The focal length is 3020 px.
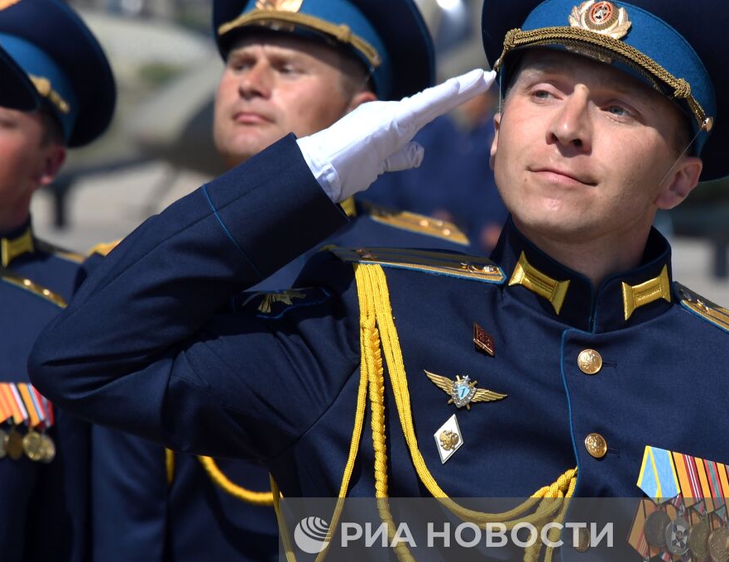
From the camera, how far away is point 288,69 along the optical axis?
657 centimetres

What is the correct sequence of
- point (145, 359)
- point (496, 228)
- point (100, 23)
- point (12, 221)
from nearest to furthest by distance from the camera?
point (145, 359) < point (12, 221) < point (496, 228) < point (100, 23)

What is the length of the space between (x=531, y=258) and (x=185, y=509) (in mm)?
1598

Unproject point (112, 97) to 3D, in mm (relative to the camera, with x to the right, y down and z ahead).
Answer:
(-667, -487, 7989)

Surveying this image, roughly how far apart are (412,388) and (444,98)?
18.1 inches

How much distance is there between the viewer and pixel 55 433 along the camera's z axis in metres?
5.76

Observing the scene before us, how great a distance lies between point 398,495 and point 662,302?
0.59m

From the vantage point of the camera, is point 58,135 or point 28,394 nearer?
point 28,394

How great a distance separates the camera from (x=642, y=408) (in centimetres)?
419

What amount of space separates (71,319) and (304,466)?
0.42m

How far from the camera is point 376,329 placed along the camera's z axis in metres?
4.12

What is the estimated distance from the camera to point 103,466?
568cm

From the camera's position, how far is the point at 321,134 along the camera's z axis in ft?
13.7

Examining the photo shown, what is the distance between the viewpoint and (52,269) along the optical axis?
23.8ft

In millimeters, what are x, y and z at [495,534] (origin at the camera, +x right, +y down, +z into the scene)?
(175, 339, 4040)

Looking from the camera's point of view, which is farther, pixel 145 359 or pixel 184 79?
pixel 184 79

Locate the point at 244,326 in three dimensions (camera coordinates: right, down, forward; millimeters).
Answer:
(-162, 62, 4077)

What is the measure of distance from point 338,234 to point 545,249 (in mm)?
2129

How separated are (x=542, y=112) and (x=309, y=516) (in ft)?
2.13

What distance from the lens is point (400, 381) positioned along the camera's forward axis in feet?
13.4

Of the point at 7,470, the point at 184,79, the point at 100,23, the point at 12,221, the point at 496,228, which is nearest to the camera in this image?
the point at 7,470

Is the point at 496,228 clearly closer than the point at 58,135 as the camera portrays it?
No

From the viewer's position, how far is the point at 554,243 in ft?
14.1
